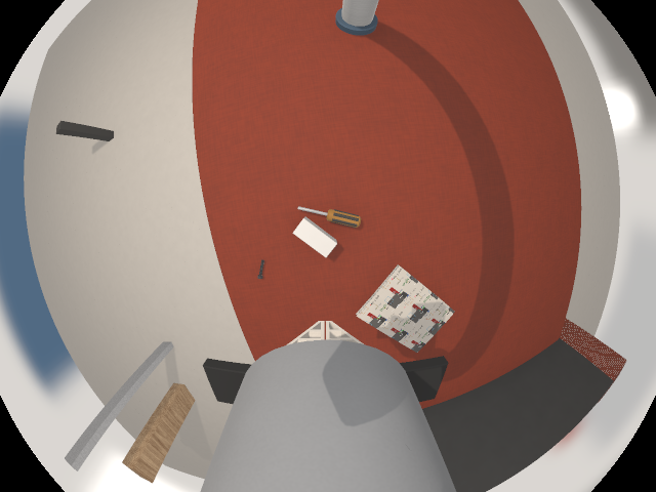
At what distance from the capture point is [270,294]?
17.15 inches

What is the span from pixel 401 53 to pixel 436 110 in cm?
14.6

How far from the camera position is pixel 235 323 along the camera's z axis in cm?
132.4

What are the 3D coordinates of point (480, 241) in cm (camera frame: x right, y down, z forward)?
(33.9, -1.0, 42.0)

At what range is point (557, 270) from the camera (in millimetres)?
448

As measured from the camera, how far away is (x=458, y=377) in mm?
512

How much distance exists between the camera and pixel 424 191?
39.6 cm

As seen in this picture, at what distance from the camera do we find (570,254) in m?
0.44

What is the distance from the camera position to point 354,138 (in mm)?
374

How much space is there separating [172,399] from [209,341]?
2.587 ft

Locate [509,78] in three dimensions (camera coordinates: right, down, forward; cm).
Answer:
(47.8, -44.0, 32.8)

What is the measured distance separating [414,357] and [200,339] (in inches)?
59.13

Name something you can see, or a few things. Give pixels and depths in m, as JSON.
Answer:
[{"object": "bolt", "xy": [260, 271], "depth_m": 0.417}, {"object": "book", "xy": [405, 310], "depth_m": 0.439}, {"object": "block", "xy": [315, 237], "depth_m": 0.375}, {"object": "screwdriver", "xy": [338, 216], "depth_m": 0.383}]

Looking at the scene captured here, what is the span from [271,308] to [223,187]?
260 millimetres

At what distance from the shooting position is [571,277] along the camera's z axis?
1.504 feet

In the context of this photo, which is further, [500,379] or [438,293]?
[500,379]

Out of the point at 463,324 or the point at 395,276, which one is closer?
the point at 395,276

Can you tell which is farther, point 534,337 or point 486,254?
point 534,337
